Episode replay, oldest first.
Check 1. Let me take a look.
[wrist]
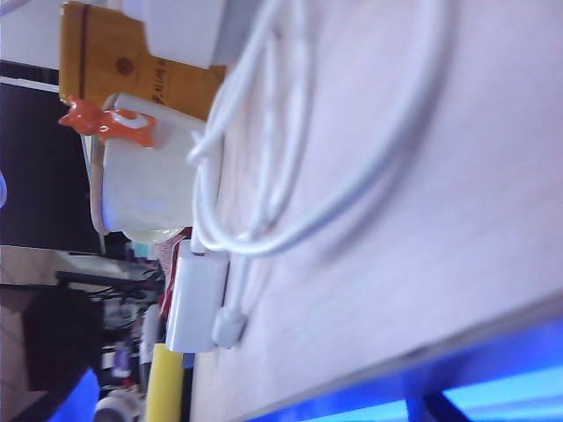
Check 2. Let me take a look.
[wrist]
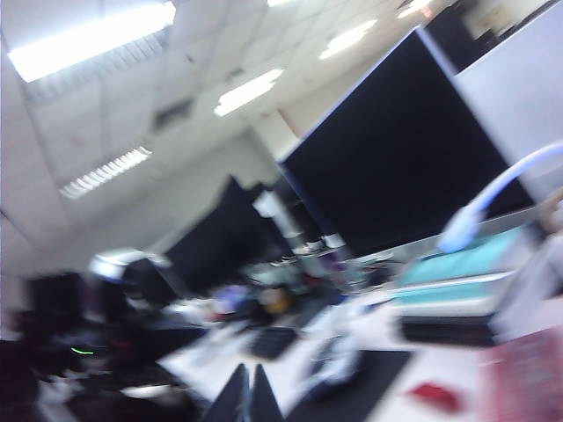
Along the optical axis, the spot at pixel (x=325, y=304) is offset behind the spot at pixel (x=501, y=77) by 658 mm.
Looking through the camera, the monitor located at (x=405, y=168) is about 740 mm away.
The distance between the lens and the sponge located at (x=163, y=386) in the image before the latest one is 304 mm.
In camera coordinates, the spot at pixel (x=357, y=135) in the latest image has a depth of 789 mm.
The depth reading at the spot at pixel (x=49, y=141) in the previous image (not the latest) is 647 mm.
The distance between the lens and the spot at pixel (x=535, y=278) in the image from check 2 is 706 mm.
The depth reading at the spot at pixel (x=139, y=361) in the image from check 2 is 430 mm.
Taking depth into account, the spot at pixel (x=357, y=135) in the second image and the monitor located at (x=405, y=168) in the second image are 116 mm apart.
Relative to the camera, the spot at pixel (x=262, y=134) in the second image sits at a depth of 6736 mm.
